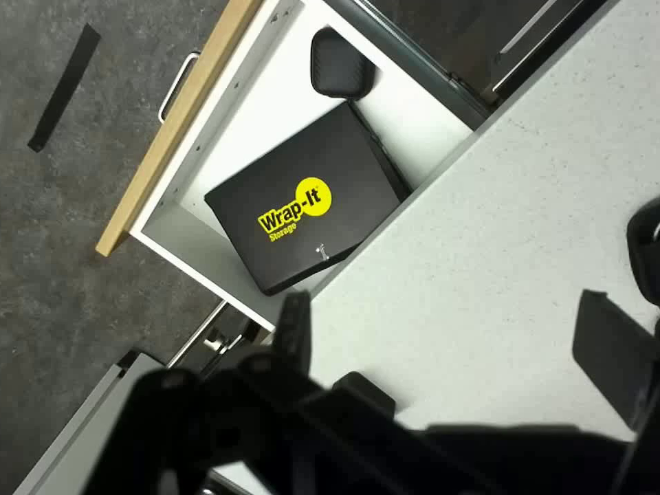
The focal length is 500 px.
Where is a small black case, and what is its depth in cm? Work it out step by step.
Location: (342, 62)
Edge pixels: (311, 47), (365, 95)
Size in the image = sqrt((365 - 311)^2 + (95 - 47)^2) = 72 px
Real size ≈ 8.1 cm
Distance from the camera = focal length * real size / size in the image = 500 * 8.1 / 72 = 56.2 cm
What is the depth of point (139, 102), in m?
1.437
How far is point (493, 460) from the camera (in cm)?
8.8
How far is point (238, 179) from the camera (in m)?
0.690
